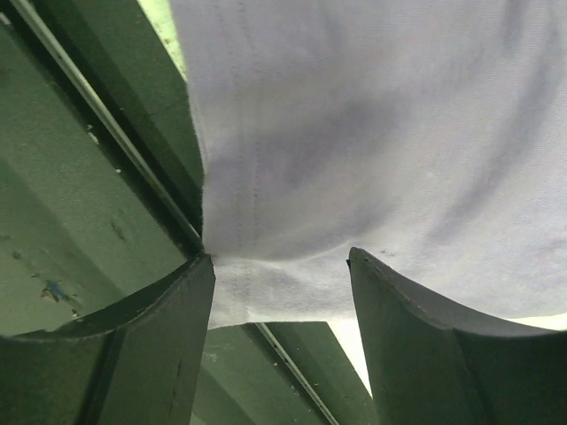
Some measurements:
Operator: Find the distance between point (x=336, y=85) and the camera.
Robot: In camera coordinates, point (x=336, y=85) has a depth of 0.121 meters.
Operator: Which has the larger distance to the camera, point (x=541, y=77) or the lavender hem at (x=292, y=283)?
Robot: When point (x=541, y=77) and the lavender hem at (x=292, y=283) are compared by camera distance, the farther is the lavender hem at (x=292, y=283).
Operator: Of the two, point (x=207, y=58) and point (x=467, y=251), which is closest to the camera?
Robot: Depth-wise, of point (x=207, y=58) and point (x=467, y=251), the nearer is point (x=207, y=58).
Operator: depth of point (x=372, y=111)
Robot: From where the picture was taken, point (x=372, y=111) is about 0.127 meters away.
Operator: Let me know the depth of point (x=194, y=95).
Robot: The depth at point (x=194, y=95) is 0.117 meters.
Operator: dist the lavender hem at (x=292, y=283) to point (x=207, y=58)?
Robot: The distance from the lavender hem at (x=292, y=283) to point (x=207, y=58) is 0.104 meters.
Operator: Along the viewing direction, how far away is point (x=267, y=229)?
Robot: The distance between the lens and point (x=267, y=229) is 0.145 meters.
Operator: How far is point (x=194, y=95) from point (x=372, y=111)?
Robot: Point (x=194, y=95) and point (x=372, y=111) sit about 0.064 meters from each other.
